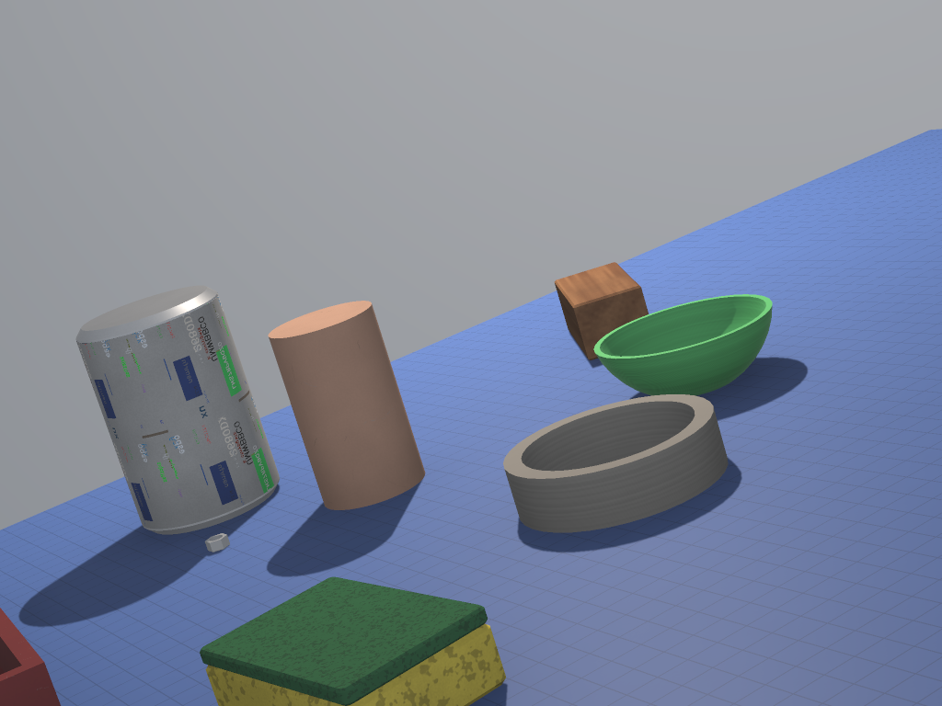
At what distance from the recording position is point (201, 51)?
10.981 ft

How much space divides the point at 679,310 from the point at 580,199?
7.758ft

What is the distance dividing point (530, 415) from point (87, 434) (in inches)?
114.03

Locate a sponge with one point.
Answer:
(357, 651)

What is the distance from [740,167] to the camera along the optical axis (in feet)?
10.334

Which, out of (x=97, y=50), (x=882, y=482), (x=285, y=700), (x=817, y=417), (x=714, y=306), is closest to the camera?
(x=285, y=700)

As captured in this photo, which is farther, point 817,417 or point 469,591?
point 817,417

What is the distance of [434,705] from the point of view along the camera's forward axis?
567 millimetres

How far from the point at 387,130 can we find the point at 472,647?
109.27 inches

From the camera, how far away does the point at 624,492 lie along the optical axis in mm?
698

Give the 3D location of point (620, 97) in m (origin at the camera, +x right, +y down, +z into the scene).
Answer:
(0.271, -0.462, 3.168)

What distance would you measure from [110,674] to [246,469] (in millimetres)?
184

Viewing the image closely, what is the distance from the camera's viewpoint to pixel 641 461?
2.285ft

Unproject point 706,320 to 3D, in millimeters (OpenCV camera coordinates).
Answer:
(120, -17, 891)

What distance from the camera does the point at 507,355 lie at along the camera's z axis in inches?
40.82

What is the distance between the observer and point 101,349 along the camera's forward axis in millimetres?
853

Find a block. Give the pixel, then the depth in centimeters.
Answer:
(599,303), 96.0 centimeters

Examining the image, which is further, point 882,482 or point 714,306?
point 714,306

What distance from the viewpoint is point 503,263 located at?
331.9cm
